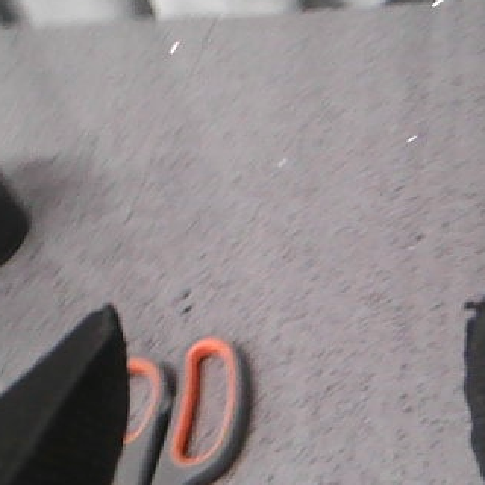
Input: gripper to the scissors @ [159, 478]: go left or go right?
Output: The answer is left.
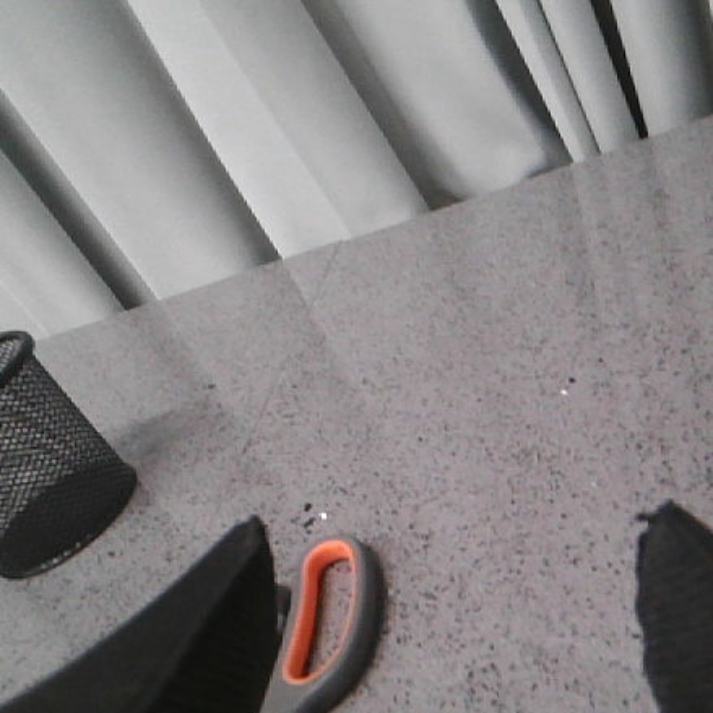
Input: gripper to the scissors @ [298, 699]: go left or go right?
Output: The answer is left.
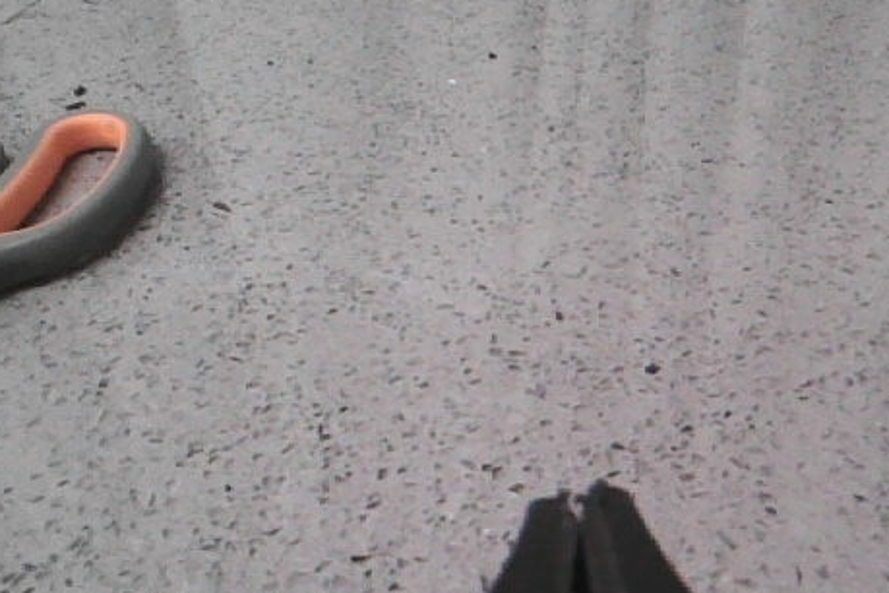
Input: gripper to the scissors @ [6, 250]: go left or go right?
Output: The answer is left.
